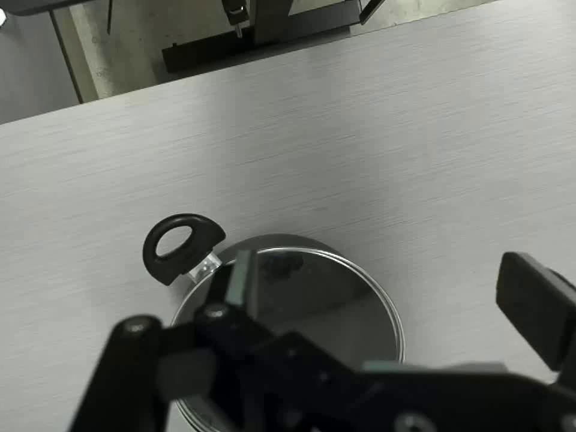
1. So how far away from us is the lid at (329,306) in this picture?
0.481 m.
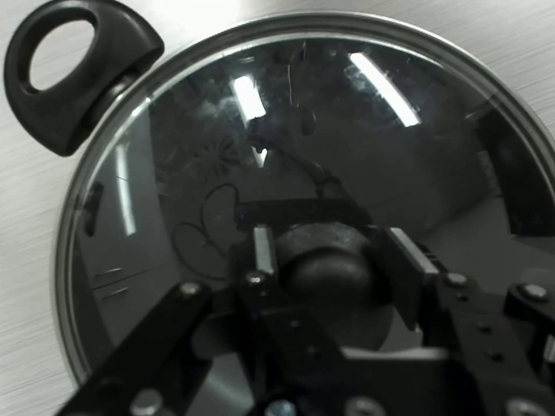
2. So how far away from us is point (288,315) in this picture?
0.102 m.
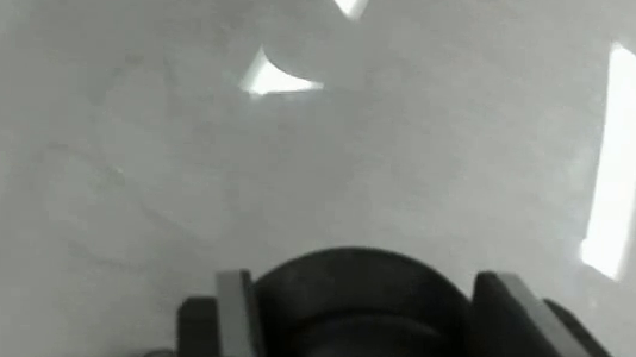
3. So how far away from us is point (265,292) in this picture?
0.164 m.
